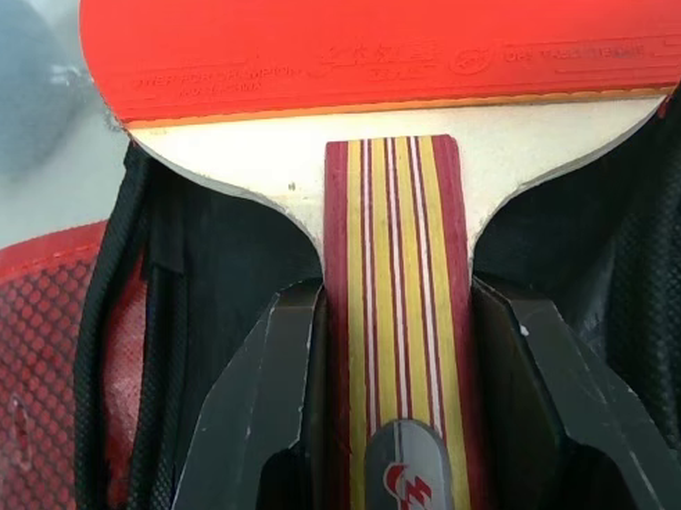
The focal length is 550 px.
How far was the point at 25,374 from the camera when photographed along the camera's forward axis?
0.129 m

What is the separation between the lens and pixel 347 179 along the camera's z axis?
0.097 metres

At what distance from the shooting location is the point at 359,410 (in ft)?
0.257

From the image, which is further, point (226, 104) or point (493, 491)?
point (226, 104)

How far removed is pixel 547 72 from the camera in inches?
4.07

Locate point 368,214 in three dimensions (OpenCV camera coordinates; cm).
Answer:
(0.5, -0.7, 9.3)

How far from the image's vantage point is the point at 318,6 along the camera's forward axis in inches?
4.28

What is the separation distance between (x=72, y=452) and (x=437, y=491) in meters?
0.087

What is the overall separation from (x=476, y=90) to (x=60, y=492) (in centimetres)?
12.4

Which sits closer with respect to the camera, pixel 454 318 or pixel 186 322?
pixel 454 318

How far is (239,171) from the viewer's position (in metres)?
0.105

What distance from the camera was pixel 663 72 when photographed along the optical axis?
103 mm

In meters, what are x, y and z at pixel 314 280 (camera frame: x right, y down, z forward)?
(-0.005, 0.004, 0.094)

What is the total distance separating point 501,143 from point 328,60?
3.8cm

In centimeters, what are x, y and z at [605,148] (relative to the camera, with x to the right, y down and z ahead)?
(5.0, -2.0, 10.3)

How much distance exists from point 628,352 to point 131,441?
0.104 metres

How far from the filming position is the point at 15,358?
0.131 metres

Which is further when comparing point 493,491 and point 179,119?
point 179,119

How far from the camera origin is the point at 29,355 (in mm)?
130

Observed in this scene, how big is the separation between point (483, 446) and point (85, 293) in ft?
0.323
